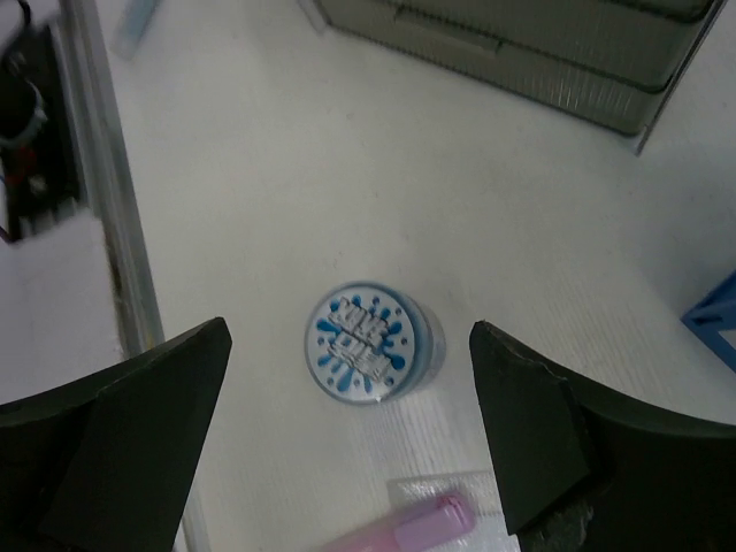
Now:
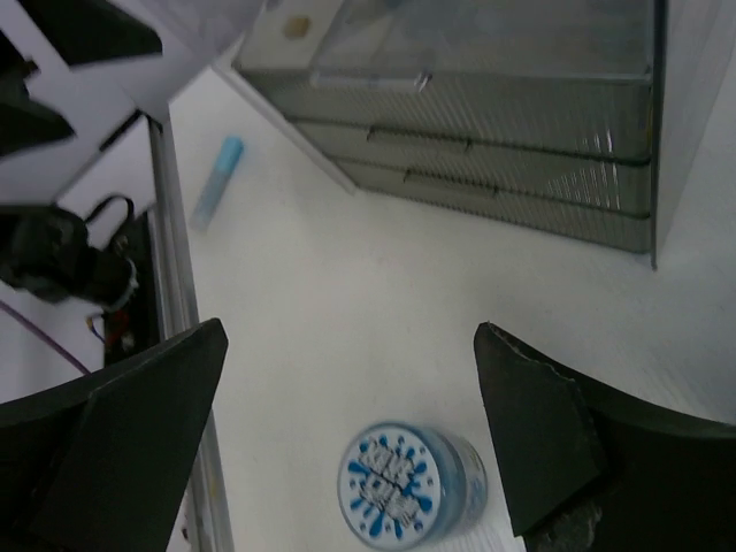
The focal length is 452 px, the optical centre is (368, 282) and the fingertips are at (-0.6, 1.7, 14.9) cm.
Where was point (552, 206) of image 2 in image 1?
[558, 70]
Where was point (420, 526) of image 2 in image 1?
[391, 381]
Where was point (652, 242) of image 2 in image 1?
[652, 122]
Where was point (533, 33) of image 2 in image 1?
out of view
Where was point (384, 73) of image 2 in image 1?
out of view
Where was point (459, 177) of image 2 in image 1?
[462, 22]
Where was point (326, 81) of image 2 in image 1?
out of view
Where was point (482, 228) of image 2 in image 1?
[467, 93]
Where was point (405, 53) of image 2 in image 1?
out of view
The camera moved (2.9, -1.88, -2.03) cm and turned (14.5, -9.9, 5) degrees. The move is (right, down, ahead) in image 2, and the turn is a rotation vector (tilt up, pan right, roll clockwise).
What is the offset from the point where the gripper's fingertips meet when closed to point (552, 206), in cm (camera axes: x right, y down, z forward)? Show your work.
Match in image 1: (558, 70)
Lens distortion: small
With the camera's turn undone = (558, 70) rotated by (-14.5, 9.9, -5) degrees = (621, 167)
Disparity in x = 621 - 552 = 69 px
Pixels from centre = 621 - 368 = 253 px
Depth = (focal length × move right - pixels from centre × move ahead) / disparity = (452 × 2.9 - 253 × (-2.03)) / 69 = (1310.8 - (-513.59)) / 69 = 1824.39 / 69 = 26.4 cm
Right of the camera = (x - centre x) × depth / focal length = (552 - 368) × 26.4 / 452 = 10.7 cm
Down from the camera = (y - centre y) × depth / focal length = (206 - 282) × 26.4 / 452 = -4.4 cm
From the fingertips = (right, down, depth) - fingertips = (10.7, -4.4, 26.4) - (-0.6, 1.7, 14.9) = (11.3, -6.1, 11.5) cm
Would the fingertips close on that exact spot? no
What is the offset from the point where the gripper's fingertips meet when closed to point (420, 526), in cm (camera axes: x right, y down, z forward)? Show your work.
Match in image 1: (391, 381)
Lens distortion: small
With the camera's turn undone = (391, 381) rotated by (-14.5, 9.9, -5) degrees = (492, 509)
Disparity in x = 492 - 420 = 72 px
Pixels from centre = 492 - 368 = 124 px
Depth = (focal length × move right - pixels from centre × move ahead) / disparity = (452 × 2.9 - 124 × (-2.03)) / 72 = (1310.8 - (-251.72)) / 72 = 1562.52 / 72 = 21.7 cm
Right of the camera = (x - centre x) × depth / focal length = (420 - 368) × 21.7 / 452 = 2.5 cm
Down from the camera = (y - centre y) × depth / focal length = (526 - 282) × 21.7 / 452 = 11.7 cm
From the fingertips = (right, down, depth) - fingertips = (2.5, 11.7, 21.7) - (-0.6, 1.7, 14.9) = (3.1, 10.0, 6.8) cm
Would the fingertips close on that exact spot? no
